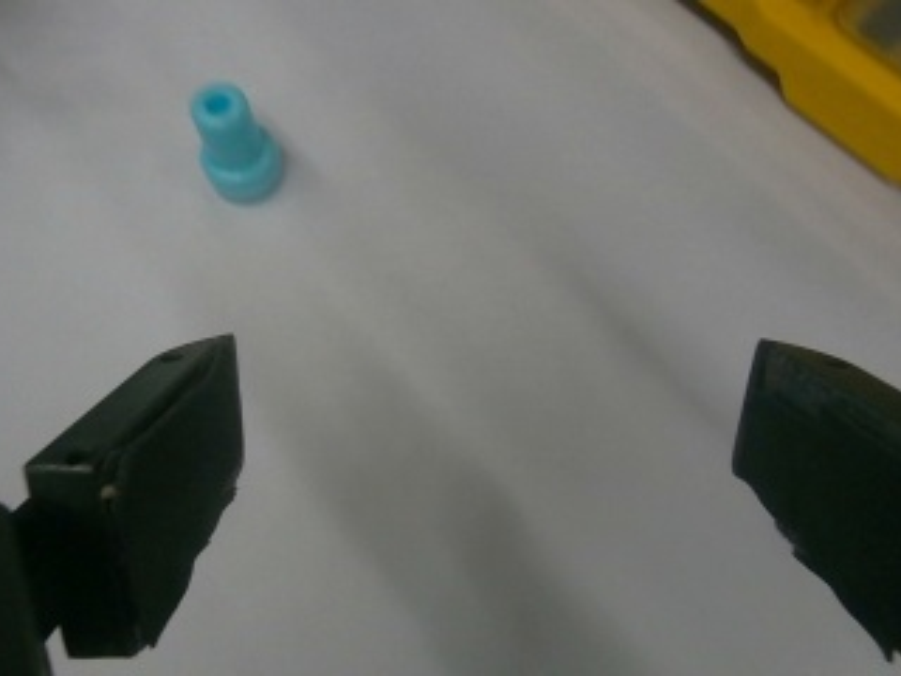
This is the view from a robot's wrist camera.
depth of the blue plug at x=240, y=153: 19.5 cm.
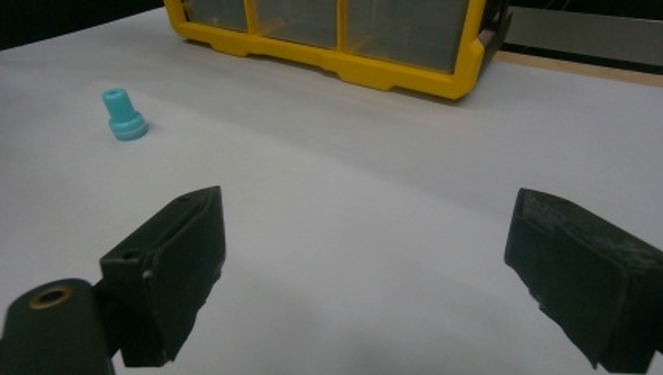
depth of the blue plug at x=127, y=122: 27.2 cm.
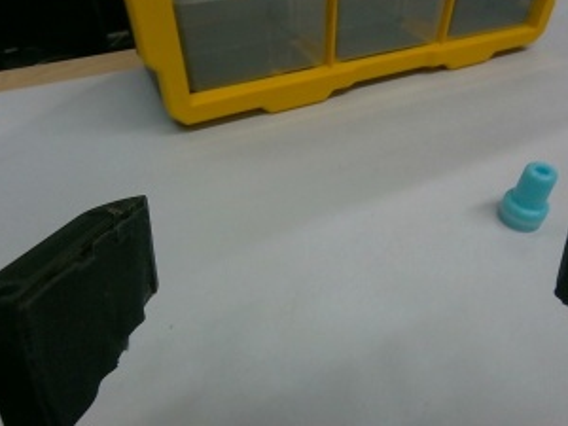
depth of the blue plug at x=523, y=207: 23.8 cm.
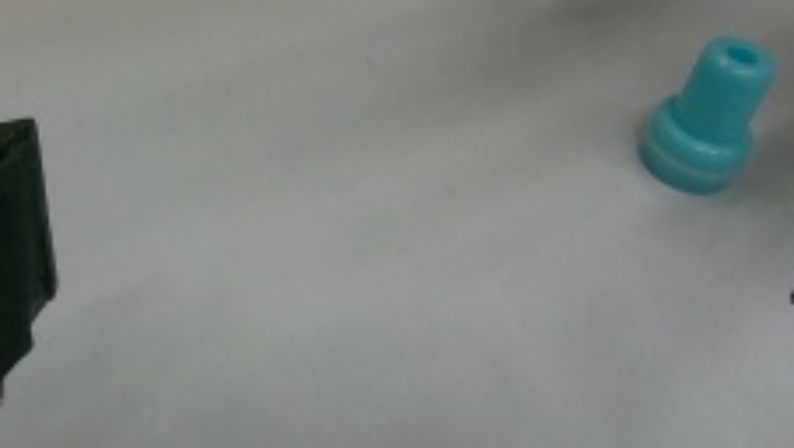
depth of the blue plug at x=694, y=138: 19.6 cm.
